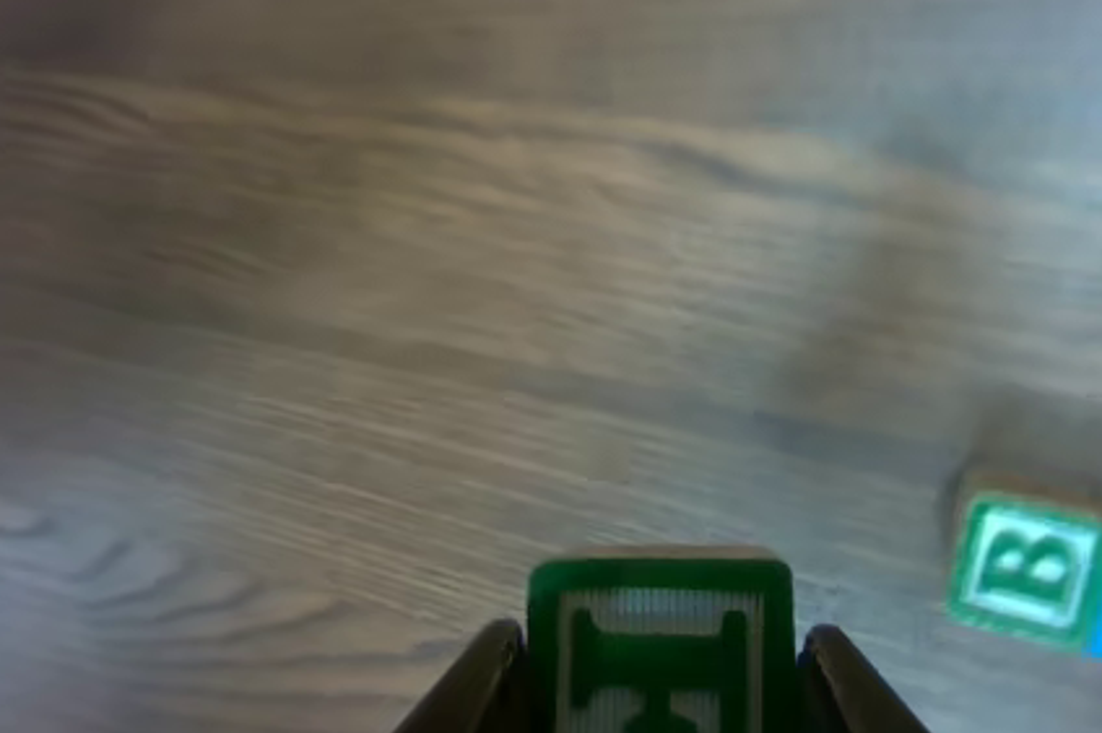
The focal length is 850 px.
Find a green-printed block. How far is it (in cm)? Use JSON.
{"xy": [661, 635], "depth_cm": 8.7}
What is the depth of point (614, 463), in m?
0.238
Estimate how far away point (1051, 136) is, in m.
0.193
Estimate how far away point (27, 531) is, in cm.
31.4
